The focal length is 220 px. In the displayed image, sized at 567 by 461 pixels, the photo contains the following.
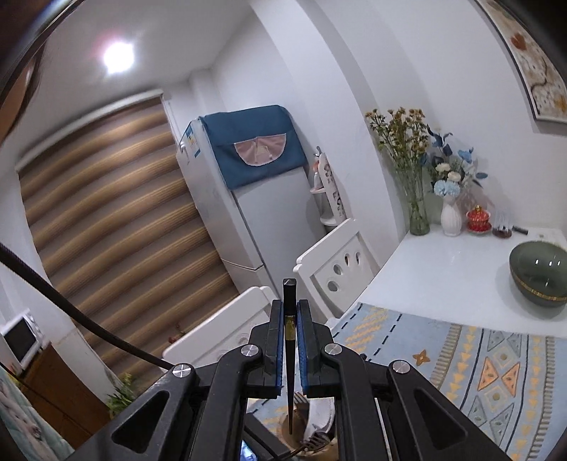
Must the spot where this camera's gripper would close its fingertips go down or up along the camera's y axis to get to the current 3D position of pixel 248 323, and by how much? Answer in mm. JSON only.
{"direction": "down", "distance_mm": 160}

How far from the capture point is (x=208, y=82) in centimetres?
138.1

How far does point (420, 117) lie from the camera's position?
591 millimetres

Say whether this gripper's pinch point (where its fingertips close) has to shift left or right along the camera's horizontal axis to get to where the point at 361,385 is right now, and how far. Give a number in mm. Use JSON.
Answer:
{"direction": "right", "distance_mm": 24}

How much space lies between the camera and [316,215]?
1.325m

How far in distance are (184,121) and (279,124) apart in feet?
2.994

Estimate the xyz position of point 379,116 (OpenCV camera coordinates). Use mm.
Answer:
(356, -504, 648)

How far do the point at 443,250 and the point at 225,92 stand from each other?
6.019 ft

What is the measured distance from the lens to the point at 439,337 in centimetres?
38.3

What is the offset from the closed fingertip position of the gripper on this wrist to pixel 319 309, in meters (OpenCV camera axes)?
(0.107, 0.144, 0.534)

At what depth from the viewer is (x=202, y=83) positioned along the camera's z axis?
1361 mm

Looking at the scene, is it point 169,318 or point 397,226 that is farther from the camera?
point 169,318

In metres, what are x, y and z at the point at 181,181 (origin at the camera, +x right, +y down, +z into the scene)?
(-0.782, -0.531, 1.464)

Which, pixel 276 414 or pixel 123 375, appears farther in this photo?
pixel 123 375

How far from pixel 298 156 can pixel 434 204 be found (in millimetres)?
796

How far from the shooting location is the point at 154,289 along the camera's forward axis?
4.529 feet

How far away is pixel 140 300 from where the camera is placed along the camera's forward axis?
4.310 feet

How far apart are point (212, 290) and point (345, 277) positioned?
1.202 metres

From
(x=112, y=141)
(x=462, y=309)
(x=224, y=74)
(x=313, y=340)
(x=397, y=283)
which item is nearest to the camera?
(x=313, y=340)

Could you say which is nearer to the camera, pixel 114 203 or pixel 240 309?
pixel 240 309

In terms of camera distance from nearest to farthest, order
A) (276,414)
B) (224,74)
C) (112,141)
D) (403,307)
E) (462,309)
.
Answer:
(276,414) < (462,309) < (403,307) < (112,141) < (224,74)

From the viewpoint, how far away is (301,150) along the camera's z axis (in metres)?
1.206

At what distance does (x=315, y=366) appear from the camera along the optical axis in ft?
0.244

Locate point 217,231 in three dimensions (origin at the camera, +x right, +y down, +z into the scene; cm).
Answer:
(-40.8, -12.1, 129.0)

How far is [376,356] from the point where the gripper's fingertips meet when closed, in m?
0.410

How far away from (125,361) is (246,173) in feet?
5.351

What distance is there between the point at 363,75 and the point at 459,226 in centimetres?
78.2
